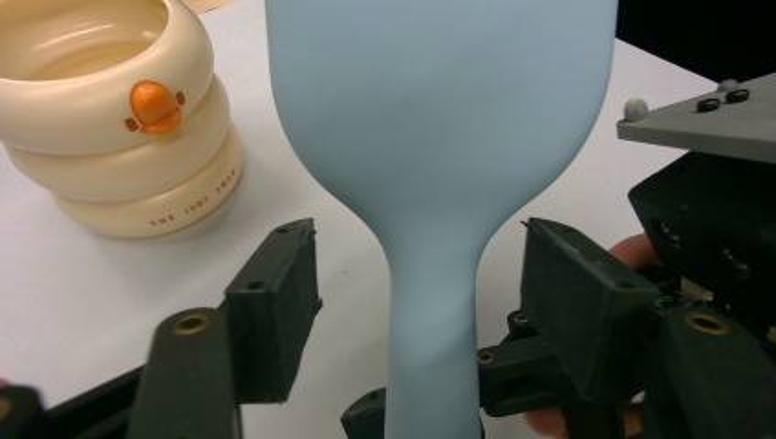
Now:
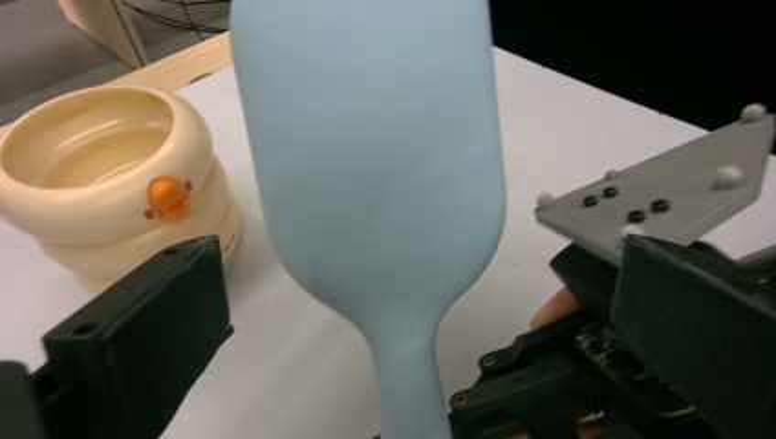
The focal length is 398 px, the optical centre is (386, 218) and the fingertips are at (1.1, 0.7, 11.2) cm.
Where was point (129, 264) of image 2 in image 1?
[114, 187]
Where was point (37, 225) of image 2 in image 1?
[5, 126]
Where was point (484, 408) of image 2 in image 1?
[513, 371]
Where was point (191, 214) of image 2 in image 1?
[183, 135]
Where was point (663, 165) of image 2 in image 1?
out of view
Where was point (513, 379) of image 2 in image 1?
[546, 342]
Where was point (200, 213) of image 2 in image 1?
[194, 135]
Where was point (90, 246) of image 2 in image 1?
[64, 158]
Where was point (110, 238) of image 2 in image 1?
[85, 150]
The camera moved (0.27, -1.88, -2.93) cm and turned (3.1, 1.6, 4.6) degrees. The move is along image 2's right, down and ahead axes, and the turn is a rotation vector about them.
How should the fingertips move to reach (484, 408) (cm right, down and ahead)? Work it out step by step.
Match in image 1: (513, 371)
Lens distortion: small
Corrected for the turn = (513, 371) rotated by (-3.1, -1.6, -4.6) degrees = (516, 384)
Shift in x = 516 − 484 = 32 px
Pixels from centre = 516 − 386 = 130 px
Depth = (focal length × move right − pixels from centre × move ahead) / shift = (398 × 0.27 − 130 × (-2.93)) / 32 = (107.46 − (-380.9)) / 32 = 488.36 / 32 = 15.3 cm
Right of the camera = (x − centre x) × depth / focal length = (484 − 386) × 15.3 / 398 = 3.8 cm
Down from the camera = (y − centre y) × depth / focal length = (408 − 218) × 15.3 / 398 = 7.3 cm
Offset = (right, down, depth) − fingertips = (3.8, 7.3, 15.3) − (1.1, 0.7, 11.2) = (2.7, 6.6, 4.1) cm
Between the fingers? no
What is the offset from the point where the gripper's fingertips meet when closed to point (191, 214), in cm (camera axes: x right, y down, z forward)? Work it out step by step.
Match in image 1: (183, 135)
Lens distortion: small
Corrected for the turn = (183, 135) rotated by (-3.1, -1.6, -4.6) degrees = (165, 173)
Shift in y = 173 − 214 = -41 px
Pixels from centre = 173 − 218 = -45 px
Depth = (focal length × move down − pixels from centre × move ahead) / shift = (398 × (-1.88) − (-45) × (-2.93)) / (-41) = (-748.24 − 131.85) / (-41) = -880.09 / (-41) = 21.5 cm
Right of the camera = (x − centre x) × depth / focal length = (191 − 386) × 21.5 / 398 = -10.5 cm
Down from the camera = (y − centre y) × depth / focal length = (214 − 218) × 21.5 / 398 = -0.2 cm
Offset = (right, down, depth) − fingertips = (-10.5, -0.2, 21.5) − (1.1, 0.7, 11.2) = (-11.6, -0.9, 10.3) cm
Between the fingers? no
